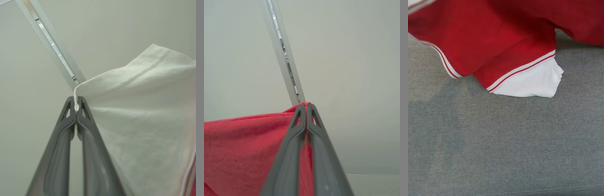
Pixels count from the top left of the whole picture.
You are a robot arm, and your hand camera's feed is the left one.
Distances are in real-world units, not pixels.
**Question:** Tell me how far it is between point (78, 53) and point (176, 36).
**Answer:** about 60.0 cm

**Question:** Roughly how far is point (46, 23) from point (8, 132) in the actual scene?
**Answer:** about 52.3 cm

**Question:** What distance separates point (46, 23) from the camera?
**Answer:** about 58.2 cm

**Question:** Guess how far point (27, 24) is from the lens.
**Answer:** about 55.4 cm

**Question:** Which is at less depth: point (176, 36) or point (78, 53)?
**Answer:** point (78, 53)

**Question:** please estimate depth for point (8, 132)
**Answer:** about 50.4 cm

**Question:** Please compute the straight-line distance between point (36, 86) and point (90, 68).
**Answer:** about 26.9 cm

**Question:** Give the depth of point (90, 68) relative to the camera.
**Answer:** about 65.0 cm

